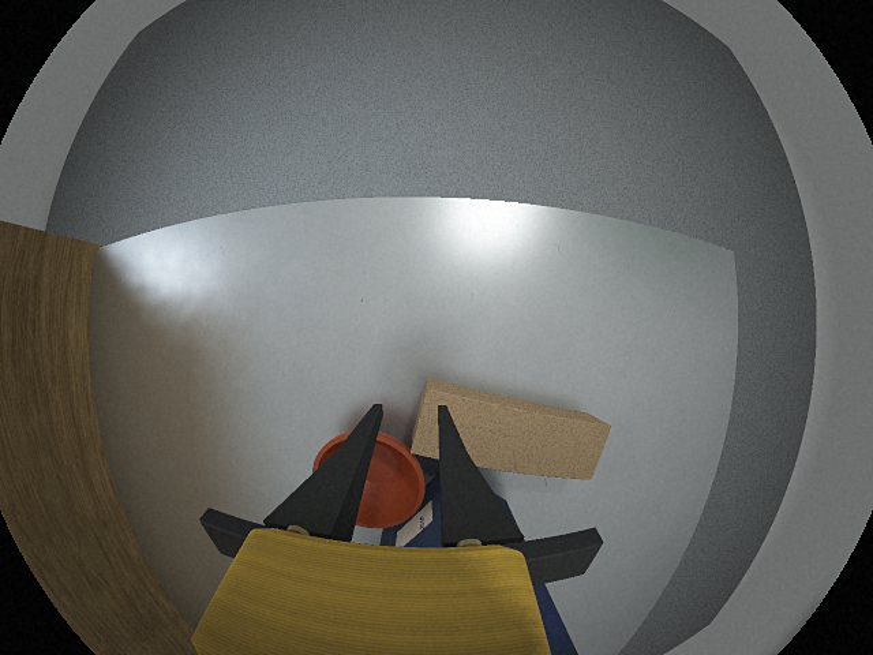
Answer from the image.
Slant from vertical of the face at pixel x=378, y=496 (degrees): 40
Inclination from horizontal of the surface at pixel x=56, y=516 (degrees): 90
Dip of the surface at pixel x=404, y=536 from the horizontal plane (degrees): 90
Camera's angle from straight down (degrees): 2
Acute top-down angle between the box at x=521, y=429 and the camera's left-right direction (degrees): 15
